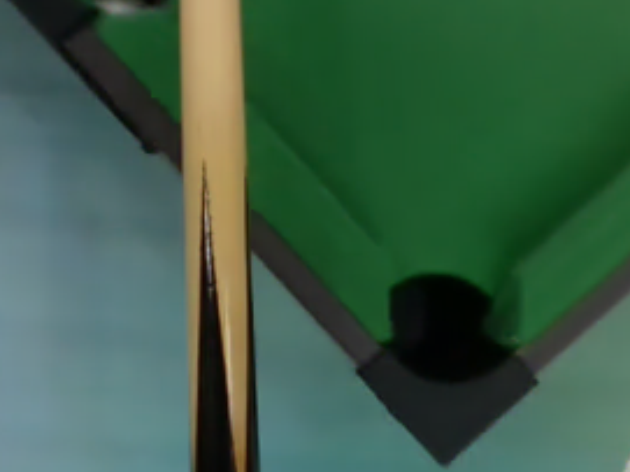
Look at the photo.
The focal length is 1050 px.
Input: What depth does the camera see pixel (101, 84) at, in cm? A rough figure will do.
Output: 30cm
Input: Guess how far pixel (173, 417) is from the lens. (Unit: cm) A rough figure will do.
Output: 37cm
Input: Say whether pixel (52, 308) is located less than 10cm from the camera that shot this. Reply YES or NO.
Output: NO
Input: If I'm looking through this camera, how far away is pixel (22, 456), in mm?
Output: 369mm
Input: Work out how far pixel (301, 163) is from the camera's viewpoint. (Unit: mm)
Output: 306mm
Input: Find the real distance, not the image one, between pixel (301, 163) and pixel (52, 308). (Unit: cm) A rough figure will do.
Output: 12cm
